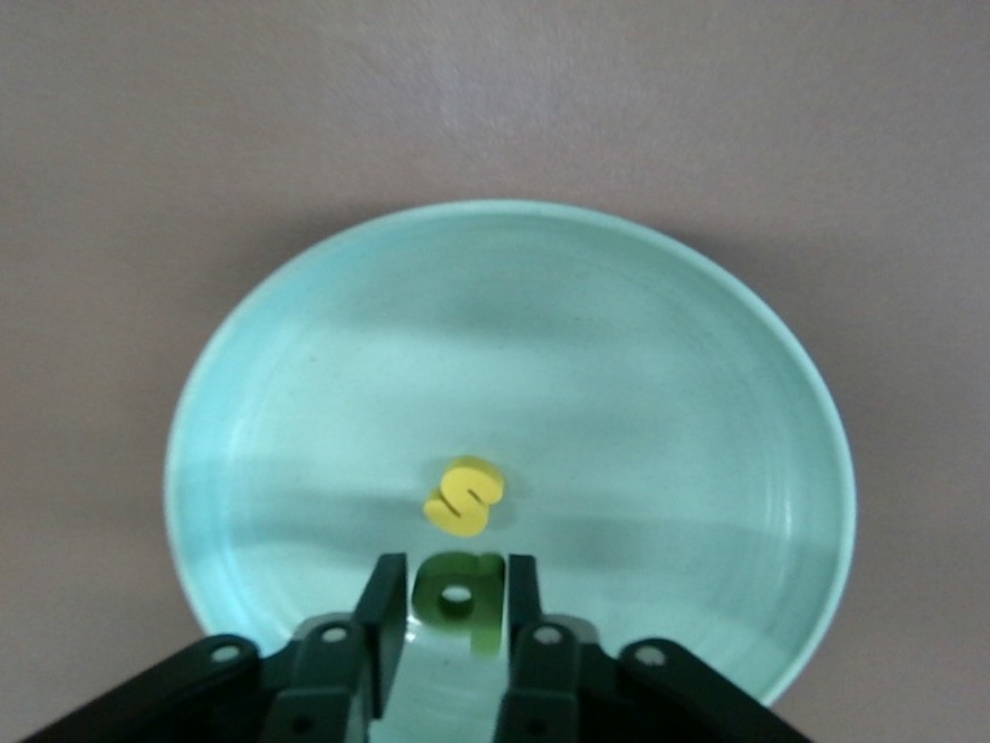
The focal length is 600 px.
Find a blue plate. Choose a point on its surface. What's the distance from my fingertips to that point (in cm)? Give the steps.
Where the fingertips would meet: pixel (459, 592), depth ≈ 16.4 cm
Blue plate: pixel (551, 341), depth ≈ 17.3 cm
Ahead = object depth − fingertip depth = 17.3 − 16.4 = 0.9 cm
Right of the fingertips ≈ 2.6 cm
Down from the fingertips ≈ -6.9 cm
Straight-line distance = √(ahead² + right² + down²) = √(0.9² + 2.6² + (-6.9)²) = 7.4 cm
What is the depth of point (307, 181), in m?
0.168
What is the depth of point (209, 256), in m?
0.176
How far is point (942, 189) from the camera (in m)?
0.159
